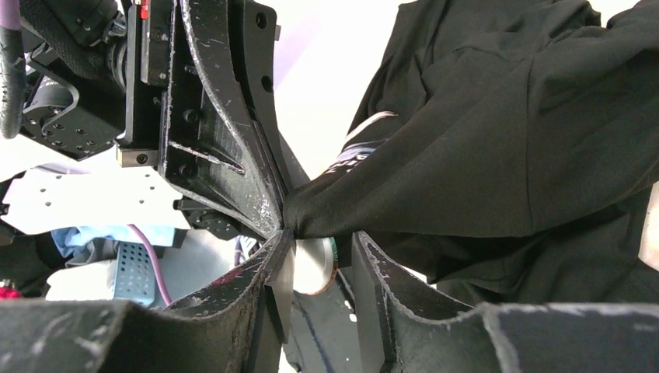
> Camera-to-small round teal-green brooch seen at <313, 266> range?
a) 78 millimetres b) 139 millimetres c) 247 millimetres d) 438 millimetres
b
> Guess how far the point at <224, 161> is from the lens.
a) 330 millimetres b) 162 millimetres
b
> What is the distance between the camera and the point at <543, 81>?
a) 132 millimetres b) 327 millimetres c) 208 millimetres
c
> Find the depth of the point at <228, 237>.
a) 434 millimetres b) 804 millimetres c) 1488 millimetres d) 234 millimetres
a
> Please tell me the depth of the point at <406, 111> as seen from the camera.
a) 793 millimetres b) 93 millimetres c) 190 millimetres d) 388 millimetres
d
